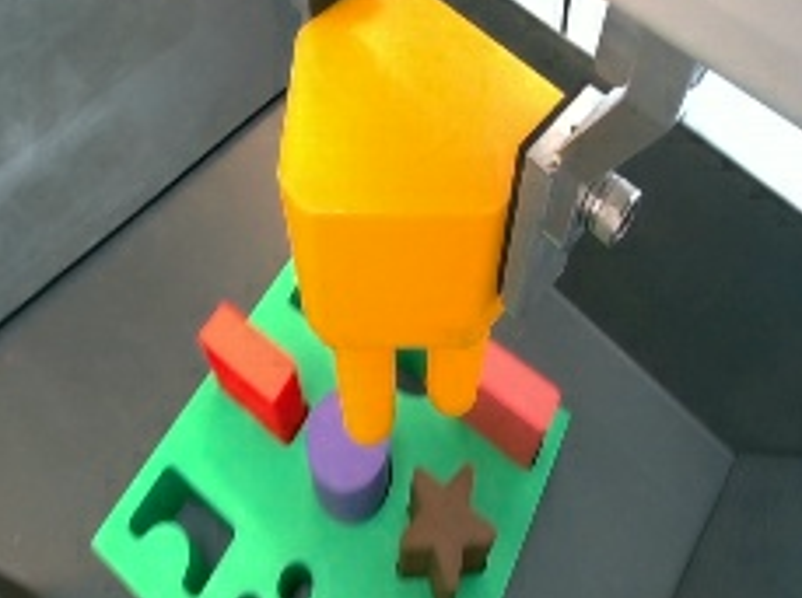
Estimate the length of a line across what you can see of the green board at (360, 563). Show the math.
Physical size: about 25.6 cm
Endpoints: (100, 530), (506, 583)
Size in pixels = sqrt((506 - 100)^2 + (583 - 530)^2) = 409 px
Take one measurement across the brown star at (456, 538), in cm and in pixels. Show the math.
Physical size: about 4.8 cm
Endpoints: (407, 529), (493, 545)
Size in pixels = sqrt((493 - 407)^2 + (545 - 529)^2) = 87 px
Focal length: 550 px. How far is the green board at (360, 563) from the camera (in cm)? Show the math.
Depth = focal length * physical size / size in pixels = 550 * 25.6 / 409 = 34.4 cm
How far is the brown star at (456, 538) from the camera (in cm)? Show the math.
Depth = focal length * physical size / size in pixels = 550 * 4.8 / 87 = 30.3 cm
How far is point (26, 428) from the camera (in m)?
0.420
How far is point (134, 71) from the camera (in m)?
0.503
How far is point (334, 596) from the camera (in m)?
0.331
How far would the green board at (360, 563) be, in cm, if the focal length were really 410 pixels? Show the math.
Depth = focal length * physical size / size in pixels = 410 * 25.6 / 409 = 25.7 cm
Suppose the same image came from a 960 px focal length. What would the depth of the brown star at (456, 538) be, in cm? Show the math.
Depth = focal length * physical size / size in pixels = 960 * 4.8 / 87 = 53.0 cm
